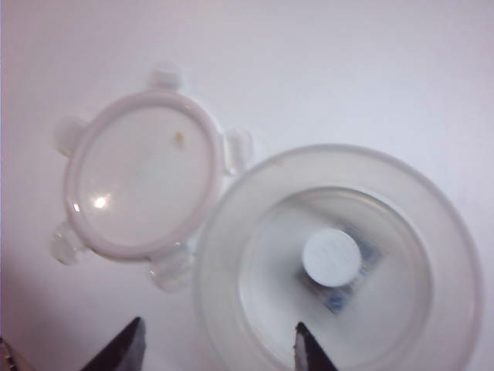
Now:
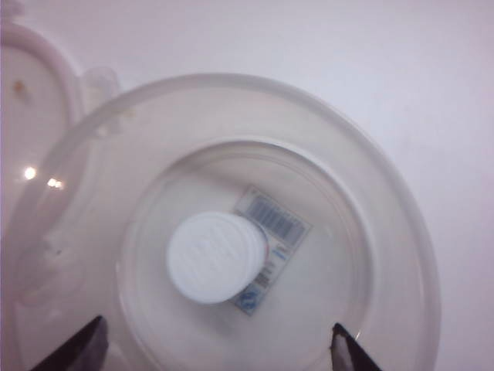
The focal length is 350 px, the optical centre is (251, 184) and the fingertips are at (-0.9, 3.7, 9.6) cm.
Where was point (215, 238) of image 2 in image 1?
[335, 246]
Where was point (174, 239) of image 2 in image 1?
[307, 244]
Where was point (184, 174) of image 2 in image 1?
[291, 206]
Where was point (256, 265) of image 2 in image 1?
[356, 270]
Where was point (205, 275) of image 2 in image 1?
[327, 269]
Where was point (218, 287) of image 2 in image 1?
[334, 277]
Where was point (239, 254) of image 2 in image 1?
[351, 258]
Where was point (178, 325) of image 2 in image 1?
[280, 315]
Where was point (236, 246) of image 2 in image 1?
[349, 252]
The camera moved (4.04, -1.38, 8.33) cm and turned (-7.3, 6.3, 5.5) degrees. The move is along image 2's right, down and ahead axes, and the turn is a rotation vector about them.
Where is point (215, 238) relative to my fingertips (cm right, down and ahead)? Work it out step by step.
Match in image 1: (335, 246)
Lens distortion: small
With the camera's turn undone = (335, 246) rotated by (7.3, -6.3, -5.5) degrees = (298, 194)
Disparity in x = 298 - 215 = 83 px
Pixels from centre = 298 - 251 = 47 px
Depth = (focal length * move right - pixels from centre * move ahead) / disparity = (350 * 4.04 - 47 * 8.33) / 83 = (1414 - 391.51) / 83 = 1022.49 / 83 = 12.3 cm
Right of the camera = (x - centre x) * depth / focal length = (215 - 251) * 12.3 / 350 = -1.3 cm
Down from the camera = (y - centre y) * depth / focal length = (238 - 184) * 12.3 / 350 = 1.9 cm
From the fingertips = (right, down, depth) - fingertips = (-1.3, 1.9, 12.3) - (-0.9, 3.7, 9.6) = (-0.4, -1.8, 2.7) cm
Between the fingers? no
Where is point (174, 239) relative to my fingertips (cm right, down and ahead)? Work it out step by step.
Match in image 1: (307, 244)
Lens distortion: small
With the camera's turn undone = (307, 244) rotated by (7.3, -6.3, -5.5) degrees = (271, 195)
Disparity in x = 271 - 174 = 97 px
Pixels from centre = 271 - 251 = 20 px
Depth = (focal length * move right - pixels from centre * move ahead) / disparity = (350 * 4.04 - 20 * 8.33) / 97 = (1414 - 166.6) / 97 = 1247.4 / 97 = 12.9 cm
Right of the camera = (x - centre x) * depth / focal length = (174 - 251) * 12.9 / 350 = -2.8 cm
Down from the camera = (y - centre y) * depth / focal length = (239 - 184) * 12.9 / 350 = 2.0 cm
From the fingertips = (right, down, depth) - fingertips = (-2.8, 2.0, 12.9) - (-0.9, 3.7, 9.6) = (-1.9, -1.7, 3.3) cm
Between the fingers? no
